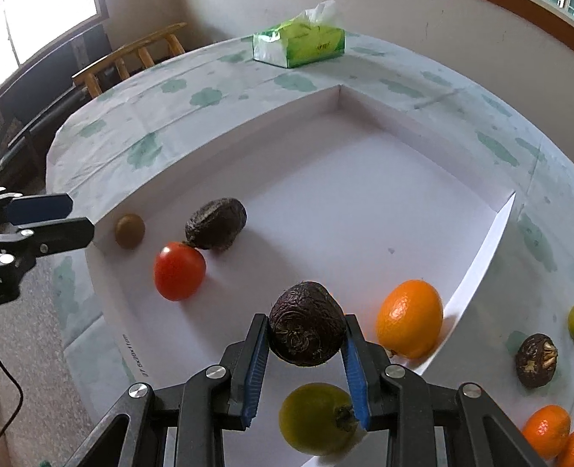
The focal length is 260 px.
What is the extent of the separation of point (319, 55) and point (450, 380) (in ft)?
1.49

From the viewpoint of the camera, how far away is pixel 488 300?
142mm

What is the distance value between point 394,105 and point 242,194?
0.739ft

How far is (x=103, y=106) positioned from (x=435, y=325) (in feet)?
1.87

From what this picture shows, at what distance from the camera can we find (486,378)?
113mm

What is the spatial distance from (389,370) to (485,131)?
0.36 m

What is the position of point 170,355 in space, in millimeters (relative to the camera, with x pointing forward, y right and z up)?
(134, -71, -71)

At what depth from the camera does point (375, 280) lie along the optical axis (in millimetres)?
155

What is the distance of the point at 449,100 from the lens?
0.31 meters

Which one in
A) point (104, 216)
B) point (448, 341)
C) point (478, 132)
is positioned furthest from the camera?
point (478, 132)

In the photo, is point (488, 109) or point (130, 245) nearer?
point (130, 245)

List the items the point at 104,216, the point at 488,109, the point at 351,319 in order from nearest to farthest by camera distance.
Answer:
the point at 351,319, the point at 104,216, the point at 488,109

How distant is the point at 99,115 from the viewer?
34.2cm

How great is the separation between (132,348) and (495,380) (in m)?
0.23

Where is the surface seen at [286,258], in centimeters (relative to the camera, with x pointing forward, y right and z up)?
(16.6, -0.1, -1.6)

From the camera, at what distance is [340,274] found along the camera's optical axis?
0.16 metres

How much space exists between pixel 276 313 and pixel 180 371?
77 millimetres

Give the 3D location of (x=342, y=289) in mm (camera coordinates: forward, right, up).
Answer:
(153, 33, -33)

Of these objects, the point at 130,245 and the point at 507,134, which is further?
the point at 507,134

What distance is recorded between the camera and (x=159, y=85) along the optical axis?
14.45 inches

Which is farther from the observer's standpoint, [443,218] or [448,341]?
[443,218]

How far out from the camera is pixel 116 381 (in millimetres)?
125

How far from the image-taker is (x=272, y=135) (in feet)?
0.78
